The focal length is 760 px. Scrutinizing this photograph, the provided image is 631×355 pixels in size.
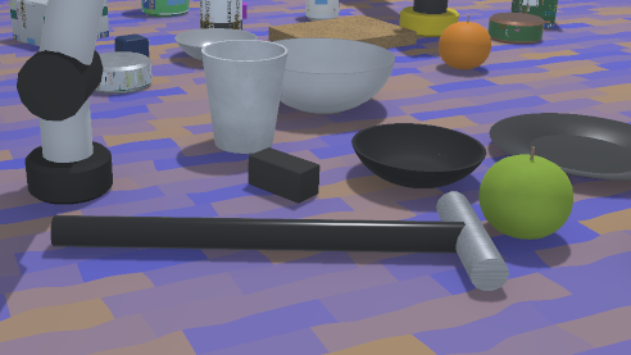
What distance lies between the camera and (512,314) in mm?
532

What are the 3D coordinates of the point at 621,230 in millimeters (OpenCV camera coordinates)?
(250, 43, 658)

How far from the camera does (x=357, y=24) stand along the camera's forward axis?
1.24 m

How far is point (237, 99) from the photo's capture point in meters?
0.74

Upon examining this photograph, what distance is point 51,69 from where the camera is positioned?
1.964ft

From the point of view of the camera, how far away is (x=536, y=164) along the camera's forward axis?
23.98 inches

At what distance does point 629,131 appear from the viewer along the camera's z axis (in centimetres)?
84.5

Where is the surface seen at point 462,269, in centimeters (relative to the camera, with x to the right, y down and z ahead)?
(10.8, 6.9, 58.3)

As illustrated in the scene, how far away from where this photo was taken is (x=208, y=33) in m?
1.15

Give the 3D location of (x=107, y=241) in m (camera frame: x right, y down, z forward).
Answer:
(-0.160, 0.049, 0.568)

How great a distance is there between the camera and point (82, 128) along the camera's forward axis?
641 millimetres

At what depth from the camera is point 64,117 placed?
2.020 ft
